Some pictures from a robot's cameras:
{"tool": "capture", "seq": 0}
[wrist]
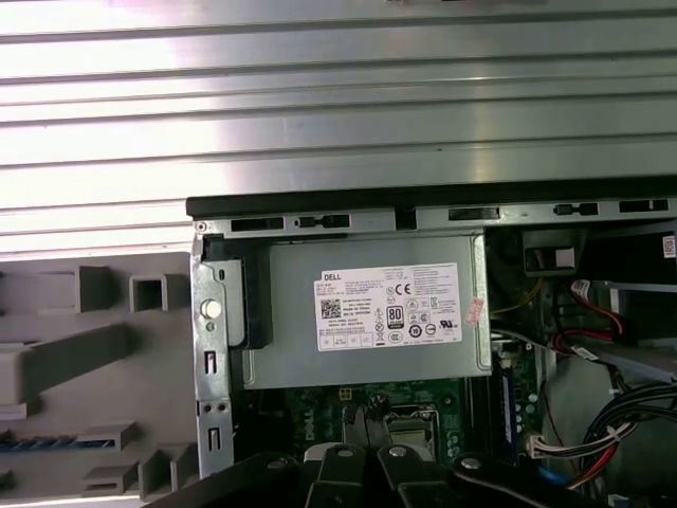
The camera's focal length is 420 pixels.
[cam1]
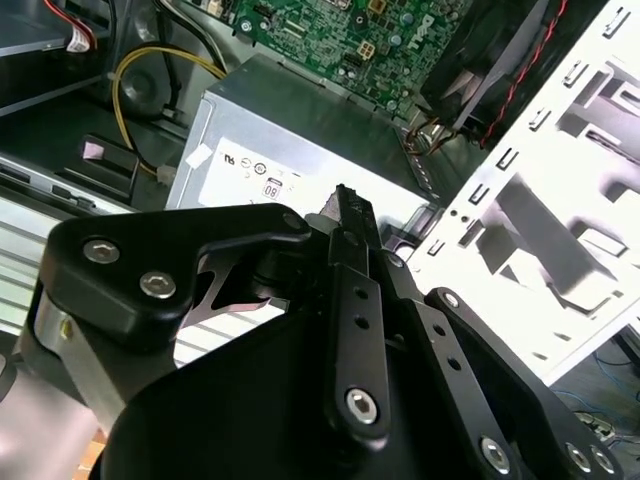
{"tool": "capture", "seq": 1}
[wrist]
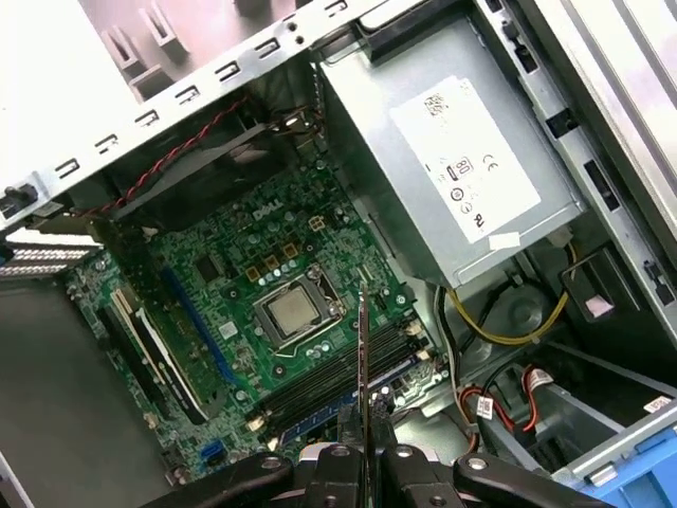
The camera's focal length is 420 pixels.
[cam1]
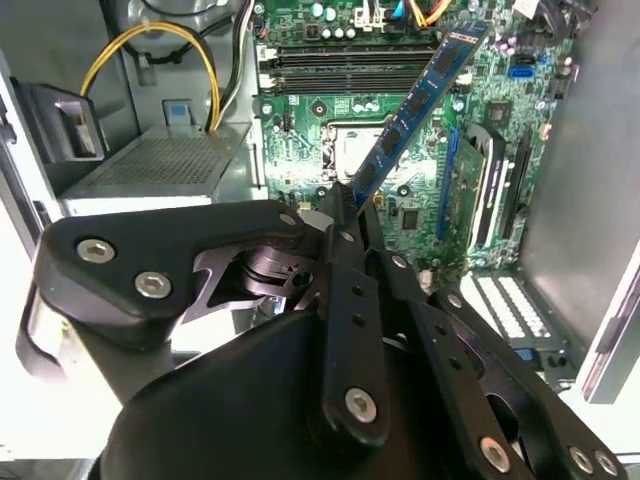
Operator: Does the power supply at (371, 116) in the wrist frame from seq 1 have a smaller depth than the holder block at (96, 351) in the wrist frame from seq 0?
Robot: yes
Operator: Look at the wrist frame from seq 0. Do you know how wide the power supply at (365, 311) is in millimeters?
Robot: 78
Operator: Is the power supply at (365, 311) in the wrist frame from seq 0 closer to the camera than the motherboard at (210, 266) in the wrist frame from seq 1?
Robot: yes
